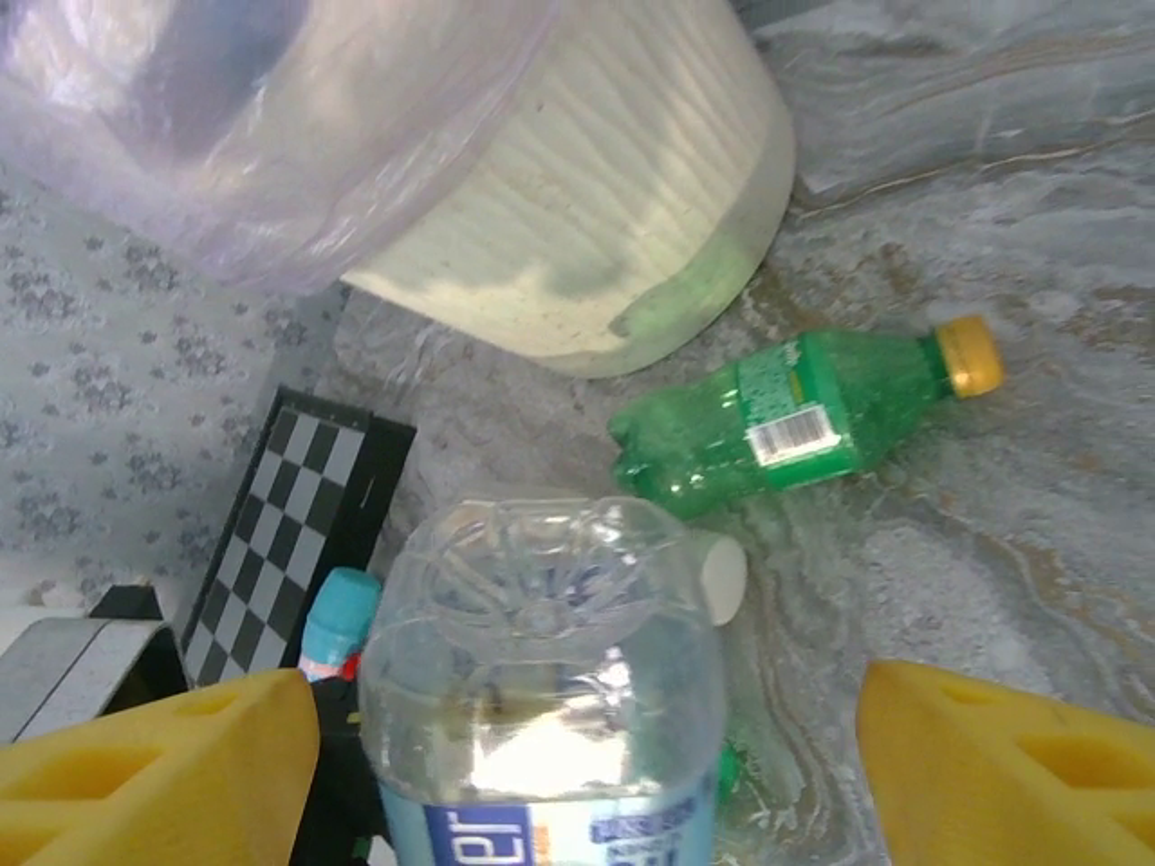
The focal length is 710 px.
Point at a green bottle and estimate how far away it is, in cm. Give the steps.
Position in the image: (807, 410)
Endpoints: (618, 460), (998, 357)
Span in the image = √((998 - 618)² + (460 - 357)²) = 394 px
Actual span ≈ 15.5 cm
Distance from the camera = focal length × actual span / span in the image = 710 × 15.5 / 394 = 27.9 cm
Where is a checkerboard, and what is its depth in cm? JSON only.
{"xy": [307, 518], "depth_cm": 53.8}
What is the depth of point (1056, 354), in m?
0.268
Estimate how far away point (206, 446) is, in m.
0.678
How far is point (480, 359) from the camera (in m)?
0.523
